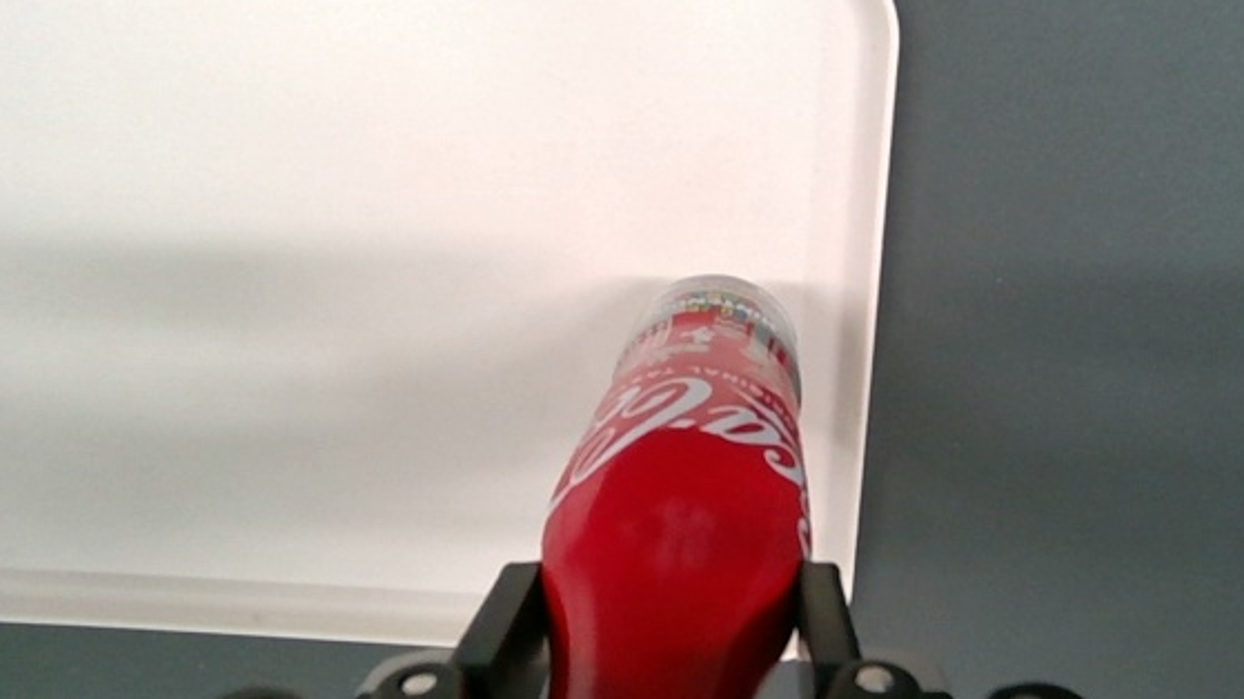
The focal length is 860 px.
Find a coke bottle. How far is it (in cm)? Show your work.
Location: (675, 546)
Edge pixels: (544, 551), (795, 583)
Size in the image = sqrt((795 - 544)^2 + (583 - 551)^2) = 253 px
True size ≈ 4.3 cm
Depth = focal length * true size / size in the image = 860 * 4.3 / 253 = 14.6 cm
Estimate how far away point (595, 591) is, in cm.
12.9
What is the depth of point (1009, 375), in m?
0.316
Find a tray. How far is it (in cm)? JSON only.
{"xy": [350, 183], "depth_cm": 30.0}
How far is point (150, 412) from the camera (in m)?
0.325
